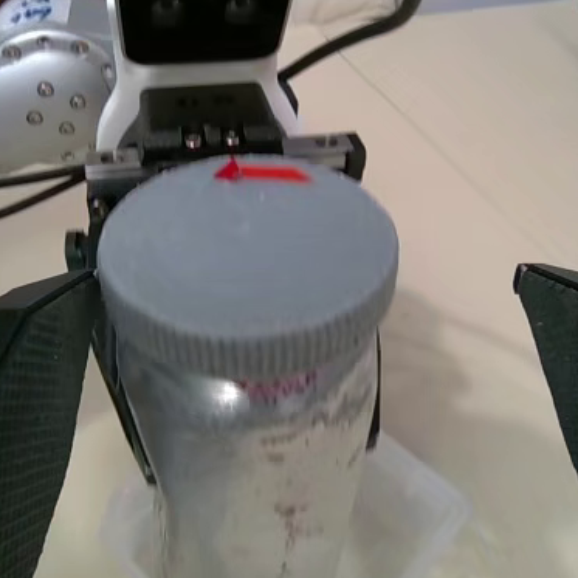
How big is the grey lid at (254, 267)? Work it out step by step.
Actual size ≈ 4.5 cm
Endpoints: (99, 267), (395, 267)
Apparent size = 395 − 99 = 296 px
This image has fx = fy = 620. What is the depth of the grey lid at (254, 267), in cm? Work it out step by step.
Distance from the camera = focal length × actual size ÷ apparent size = 620 × 4.5 ÷ 296 = 9.4 cm
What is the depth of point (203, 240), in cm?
9.5
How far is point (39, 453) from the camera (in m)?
0.075
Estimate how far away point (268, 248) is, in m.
0.093
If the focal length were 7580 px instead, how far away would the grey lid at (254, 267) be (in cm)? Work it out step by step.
Distance from the camera = focal length × actual size ÷ apparent size = 7580 × 4.5 ÷ 296 = 115.2 cm
